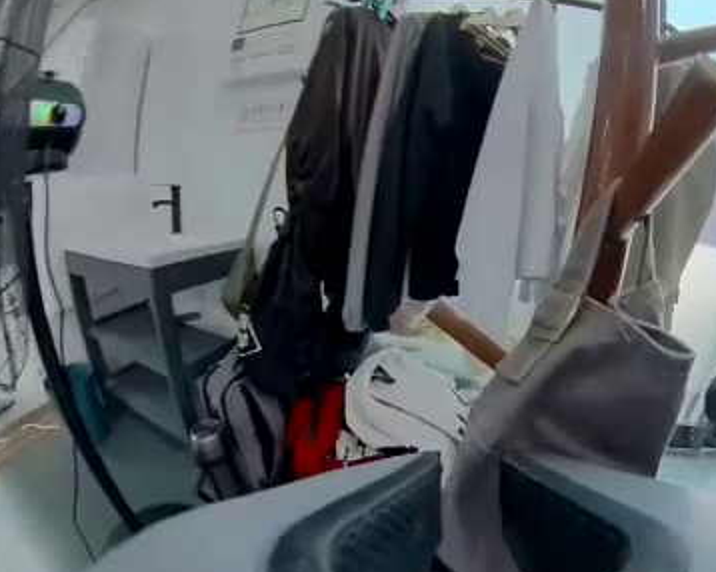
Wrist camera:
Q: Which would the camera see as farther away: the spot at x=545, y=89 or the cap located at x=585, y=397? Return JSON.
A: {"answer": "spot at x=545, y=89"}
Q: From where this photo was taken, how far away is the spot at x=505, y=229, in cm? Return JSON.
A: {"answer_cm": 46.2}
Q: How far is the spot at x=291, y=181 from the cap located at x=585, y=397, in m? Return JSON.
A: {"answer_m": 0.635}
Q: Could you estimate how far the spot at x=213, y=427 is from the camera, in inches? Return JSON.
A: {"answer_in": 32.3}
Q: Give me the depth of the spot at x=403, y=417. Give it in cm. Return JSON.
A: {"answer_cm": 72.8}
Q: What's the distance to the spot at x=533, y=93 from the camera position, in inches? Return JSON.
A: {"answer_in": 16.0}
